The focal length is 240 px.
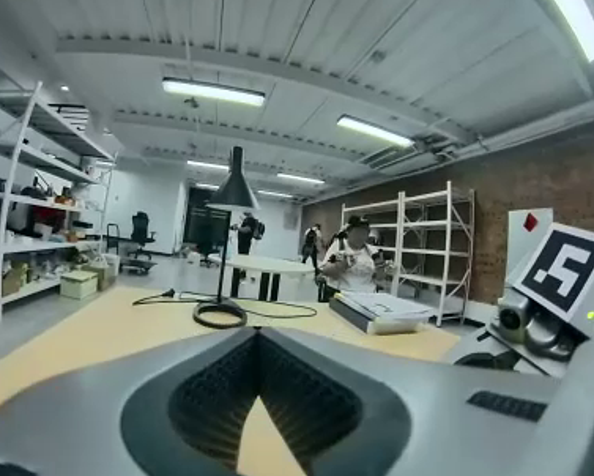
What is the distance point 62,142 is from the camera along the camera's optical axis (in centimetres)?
206.2

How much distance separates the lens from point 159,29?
5.326 feet

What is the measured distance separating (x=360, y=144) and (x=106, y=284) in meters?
4.920

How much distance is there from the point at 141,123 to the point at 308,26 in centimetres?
344.5

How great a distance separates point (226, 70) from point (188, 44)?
19.37 inches

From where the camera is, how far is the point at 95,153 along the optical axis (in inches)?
101.41

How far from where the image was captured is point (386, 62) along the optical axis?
216.0 cm

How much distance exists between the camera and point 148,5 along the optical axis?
130.6cm

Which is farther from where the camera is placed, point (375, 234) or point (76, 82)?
point (375, 234)

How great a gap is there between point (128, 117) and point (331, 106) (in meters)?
3.636

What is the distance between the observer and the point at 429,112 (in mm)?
3015

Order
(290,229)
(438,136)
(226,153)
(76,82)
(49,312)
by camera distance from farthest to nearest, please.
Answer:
(290,229), (226,153), (438,136), (76,82), (49,312)

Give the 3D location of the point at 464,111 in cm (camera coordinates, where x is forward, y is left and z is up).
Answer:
(279.2, -240.2, 167.6)

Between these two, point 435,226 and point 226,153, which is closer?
point 435,226

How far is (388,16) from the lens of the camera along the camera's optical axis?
1552mm

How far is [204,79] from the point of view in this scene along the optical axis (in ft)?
8.461

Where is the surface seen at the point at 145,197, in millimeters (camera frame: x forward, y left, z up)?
(4690, 3429, 868)

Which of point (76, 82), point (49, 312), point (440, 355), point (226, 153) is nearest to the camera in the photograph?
point (440, 355)

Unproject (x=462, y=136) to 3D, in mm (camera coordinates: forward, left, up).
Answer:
(3265, -2660, 1506)

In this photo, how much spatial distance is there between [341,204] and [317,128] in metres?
2.482

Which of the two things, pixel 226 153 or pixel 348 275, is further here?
pixel 226 153

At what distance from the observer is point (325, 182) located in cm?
551.5

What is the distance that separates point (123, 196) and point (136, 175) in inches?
22.33
